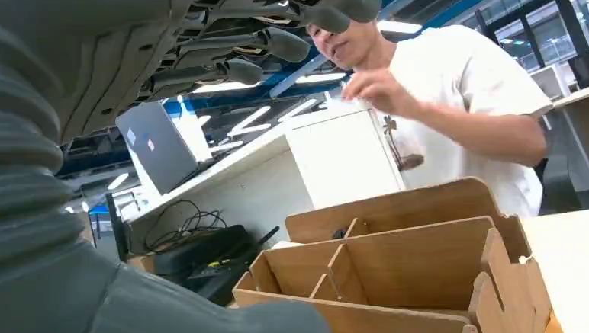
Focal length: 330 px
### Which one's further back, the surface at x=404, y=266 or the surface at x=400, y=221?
The surface at x=400, y=221.

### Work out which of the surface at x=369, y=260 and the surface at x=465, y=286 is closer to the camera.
The surface at x=465, y=286.

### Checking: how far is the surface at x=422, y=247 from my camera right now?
185 mm.

